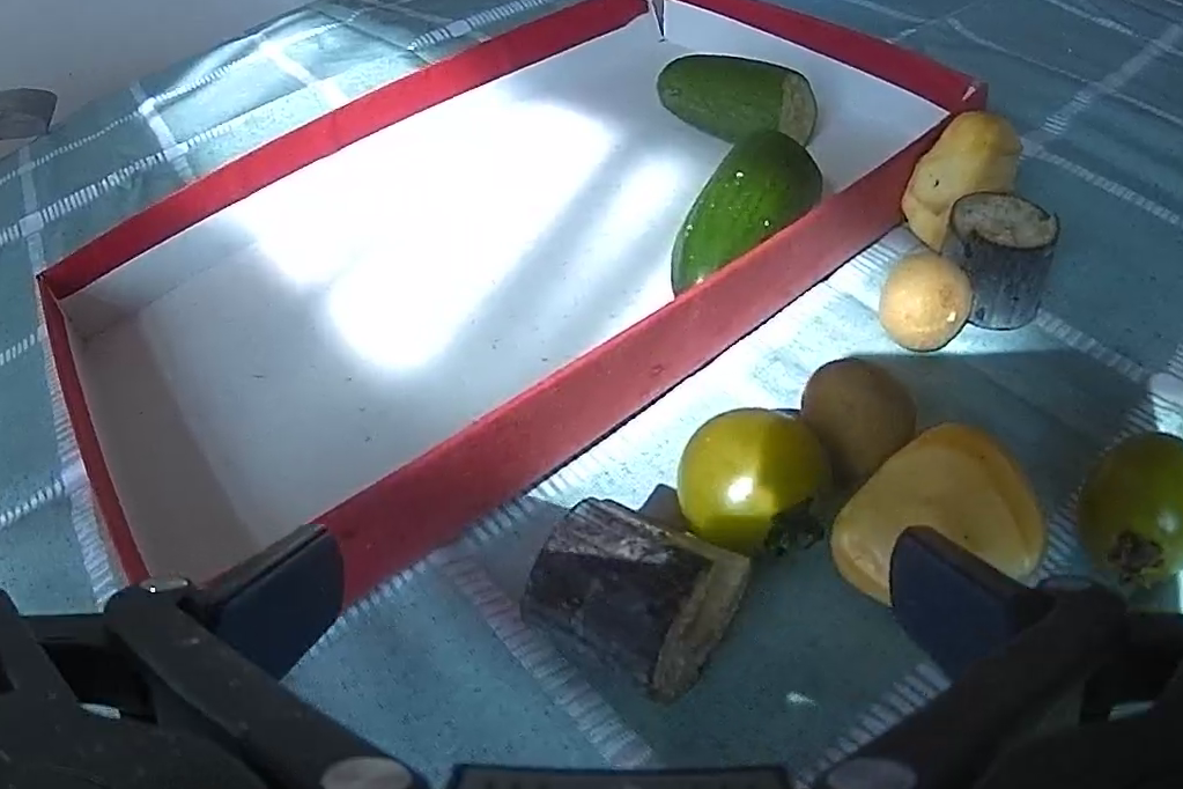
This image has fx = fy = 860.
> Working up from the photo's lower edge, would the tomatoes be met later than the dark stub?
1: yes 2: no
1
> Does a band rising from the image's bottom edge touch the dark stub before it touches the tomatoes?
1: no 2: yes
2
